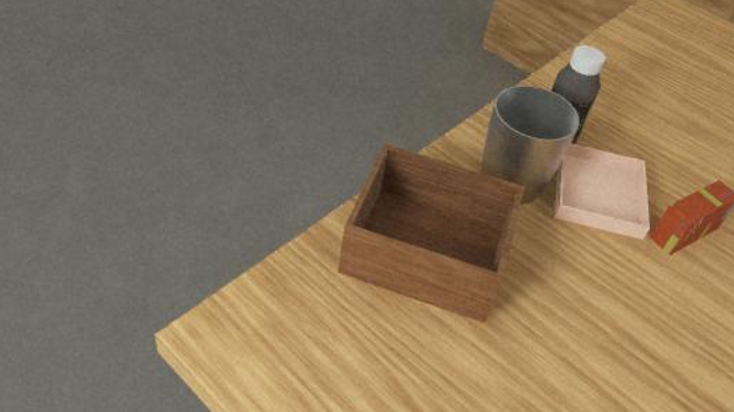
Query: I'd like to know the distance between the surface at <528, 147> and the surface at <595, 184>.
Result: 128 mm
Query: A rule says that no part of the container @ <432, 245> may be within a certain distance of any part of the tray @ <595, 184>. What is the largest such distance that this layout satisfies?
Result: 52 mm
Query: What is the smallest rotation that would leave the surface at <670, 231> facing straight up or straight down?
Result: 90 deg
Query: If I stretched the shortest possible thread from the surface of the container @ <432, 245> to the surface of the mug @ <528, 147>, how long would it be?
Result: 28 mm
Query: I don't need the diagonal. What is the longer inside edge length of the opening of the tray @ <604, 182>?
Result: 89 mm
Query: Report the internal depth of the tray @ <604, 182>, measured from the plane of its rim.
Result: 14 mm
